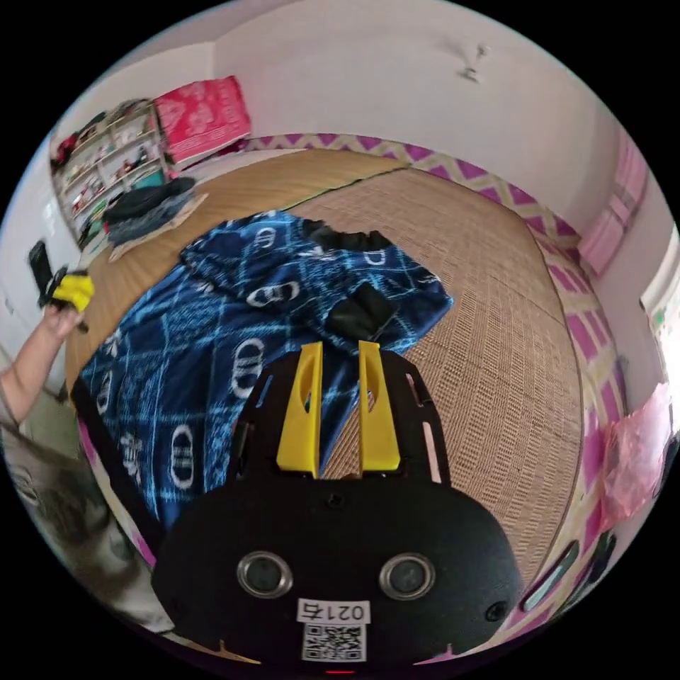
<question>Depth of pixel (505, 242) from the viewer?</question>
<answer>Its depth is about 66.5cm.</answer>
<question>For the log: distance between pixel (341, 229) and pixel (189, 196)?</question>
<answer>I get 72.6cm.</answer>
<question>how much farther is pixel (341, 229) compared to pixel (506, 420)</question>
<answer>Around 24.0cm, I think.</answer>
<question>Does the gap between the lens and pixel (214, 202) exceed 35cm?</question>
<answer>Yes.</answer>
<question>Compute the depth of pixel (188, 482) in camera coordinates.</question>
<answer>Roughly 22.6cm from the viewpoint.</answer>
